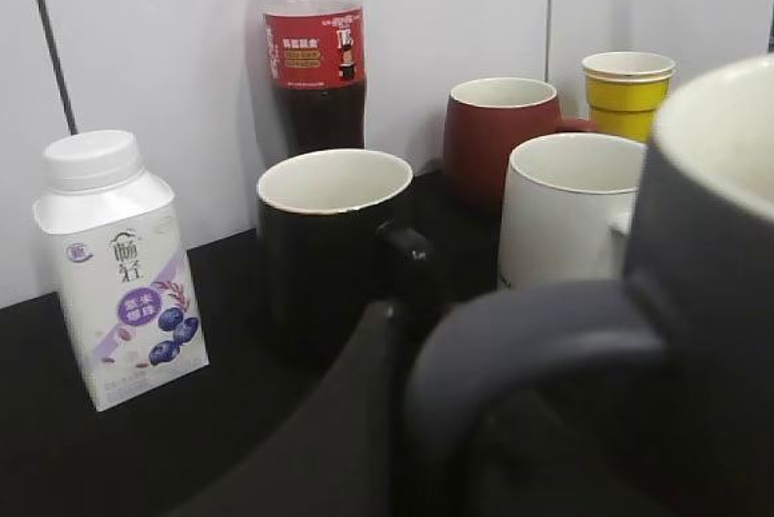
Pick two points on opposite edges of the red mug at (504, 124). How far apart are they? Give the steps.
Physical size ≈ 10.3 cm
Opposite edges: (445, 174), (552, 85)
Apparent size = √((552 − 445)² + (174 − 85)²) = 139 px
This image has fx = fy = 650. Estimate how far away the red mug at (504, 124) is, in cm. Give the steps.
Distance from the camera = focal length × physical size / apparent size = 650 × 10.3 / 139 = 48.2 cm
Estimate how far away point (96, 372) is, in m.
0.303
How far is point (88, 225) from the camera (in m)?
0.286
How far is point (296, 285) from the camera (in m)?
0.319
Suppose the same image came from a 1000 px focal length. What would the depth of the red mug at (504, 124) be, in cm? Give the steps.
Distance from the camera = focal length × physical size / apparent size = 1000 × 10.3 / 139 = 74.1 cm
